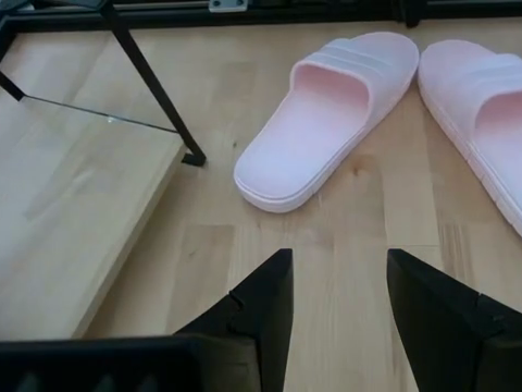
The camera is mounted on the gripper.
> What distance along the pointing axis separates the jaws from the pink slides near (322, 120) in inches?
10.3 in
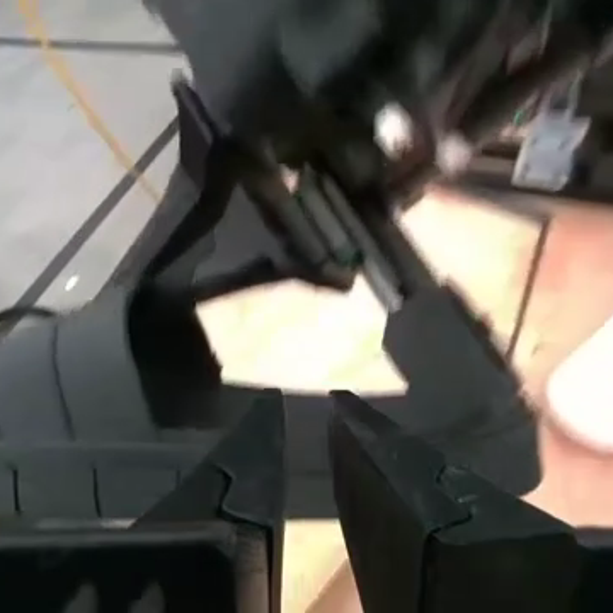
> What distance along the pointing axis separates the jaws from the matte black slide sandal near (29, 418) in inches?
1.7 in
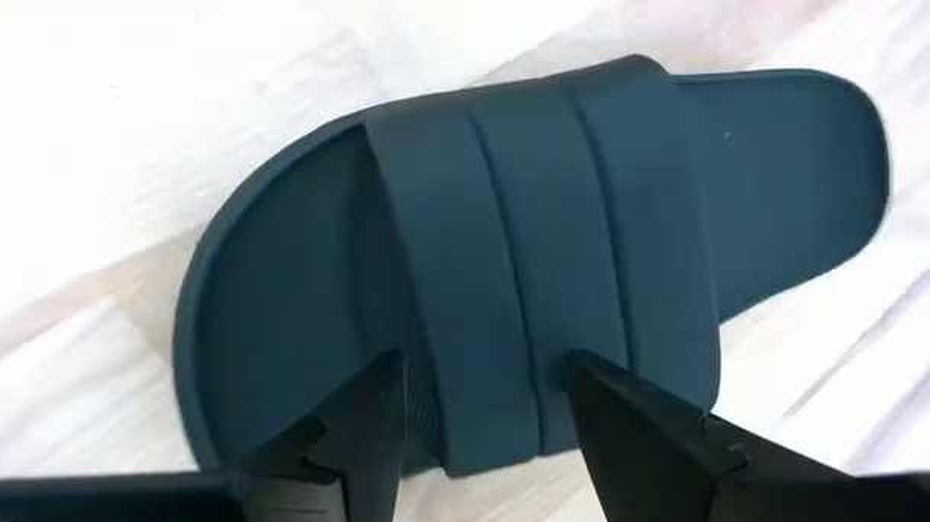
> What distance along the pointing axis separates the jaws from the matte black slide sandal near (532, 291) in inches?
0.3 in
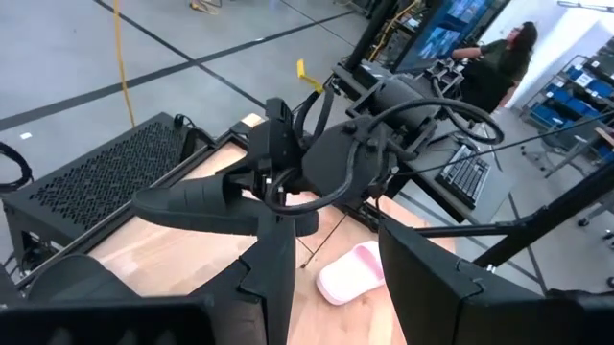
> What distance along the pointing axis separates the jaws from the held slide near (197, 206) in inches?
9.4 in
